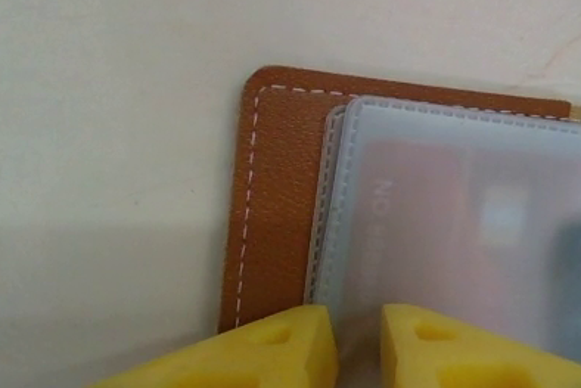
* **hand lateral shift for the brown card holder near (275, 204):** 12 mm to the left
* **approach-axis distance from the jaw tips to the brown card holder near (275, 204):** 8 mm
